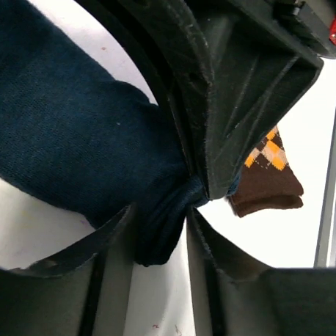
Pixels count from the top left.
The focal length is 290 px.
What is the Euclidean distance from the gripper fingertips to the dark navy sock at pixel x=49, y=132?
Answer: Close to 6.7cm.
